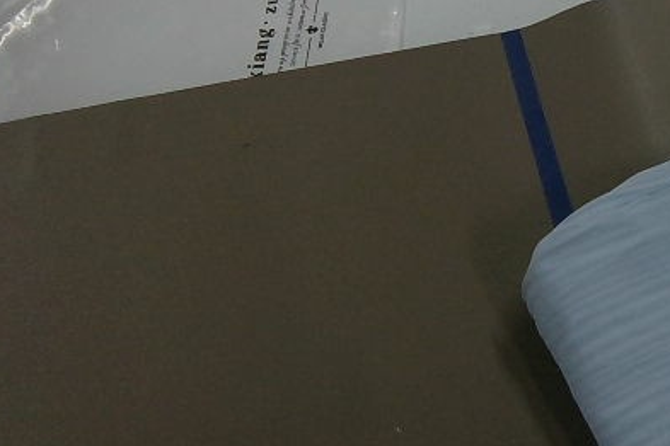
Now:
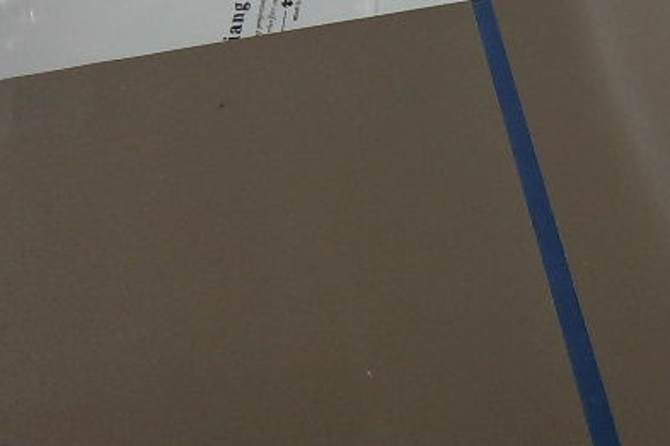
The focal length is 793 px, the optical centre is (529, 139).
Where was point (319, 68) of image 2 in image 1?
[345, 106]
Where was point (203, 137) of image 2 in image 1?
[227, 178]
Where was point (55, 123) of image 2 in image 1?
[78, 164]
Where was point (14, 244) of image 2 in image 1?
[36, 291]
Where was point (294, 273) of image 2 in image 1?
[319, 323]
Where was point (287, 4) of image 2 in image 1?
[312, 30]
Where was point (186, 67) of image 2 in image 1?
[210, 105]
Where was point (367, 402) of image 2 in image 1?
out of view
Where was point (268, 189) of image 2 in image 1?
[293, 234]
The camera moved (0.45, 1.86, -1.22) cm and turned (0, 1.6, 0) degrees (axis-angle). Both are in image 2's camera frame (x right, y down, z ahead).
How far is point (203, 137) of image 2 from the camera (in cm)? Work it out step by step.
Same point in image 1: (227, 178)
Lens distortion: small
With the camera's turn undone = (227, 178) rotated by (0, -1.6, 0) degrees = (201, 178)
Shift in y = 178 − 137 = 41 px
Pixels from centre = 178 − 139 = 39 px
Depth = (focal length × move down − pixels from centre × move ahead) / shift = (793 × 1.86 − 39 × (-1.22)) / 41 = (1474.98 − (-47.58)) / 41 = 1522.56 / 41 = 37.1 cm
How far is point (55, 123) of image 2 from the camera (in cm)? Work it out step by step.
Same point in image 1: (78, 164)
Lens distortion: small
With the camera's turn undone = (78, 164) rotated by (0, -1.6, 0) degrees = (48, 164)
Shift in y = 164 − 123 = 41 px
Pixels from centre = 164 − 139 = 25 px
Depth = (focal length × move down − pixels from centre × move ahead) / shift = (793 × 1.86 − 25 × (-1.22)) / 41 = (1474.98 − (-30.5)) / 41 = 1505.48 / 41 = 36.7 cm
